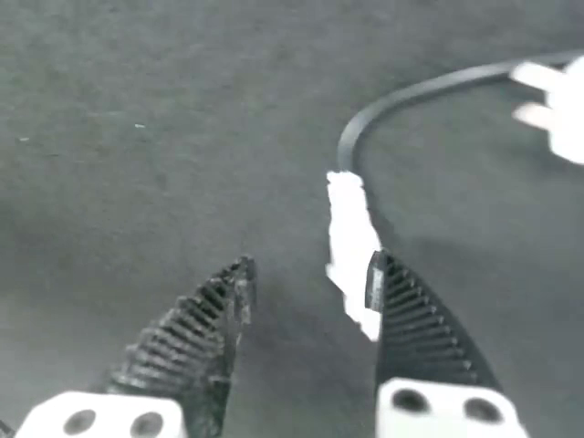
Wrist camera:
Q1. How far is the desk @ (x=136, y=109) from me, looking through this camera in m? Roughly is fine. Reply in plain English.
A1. Roughly 0.13 meters from the viewpoint.

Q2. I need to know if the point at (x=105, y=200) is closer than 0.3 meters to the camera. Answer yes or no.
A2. Yes

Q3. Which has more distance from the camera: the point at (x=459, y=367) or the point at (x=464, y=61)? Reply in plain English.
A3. The point at (x=464, y=61) is further.

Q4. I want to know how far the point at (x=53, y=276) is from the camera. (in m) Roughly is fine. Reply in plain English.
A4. It's about 0.17 meters away.

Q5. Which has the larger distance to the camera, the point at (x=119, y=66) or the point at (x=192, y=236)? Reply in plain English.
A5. Farther: the point at (x=192, y=236)

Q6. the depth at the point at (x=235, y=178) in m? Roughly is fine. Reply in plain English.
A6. Somewhere near 0.14 meters.

